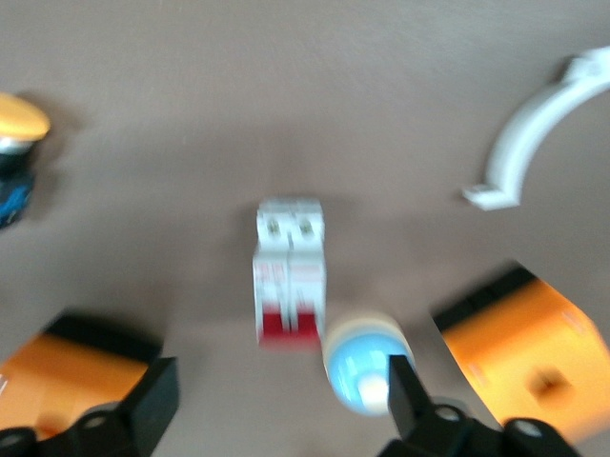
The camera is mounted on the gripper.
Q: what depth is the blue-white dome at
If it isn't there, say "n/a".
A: From the viewpoint of this photo, the blue-white dome is 0.238 m away.
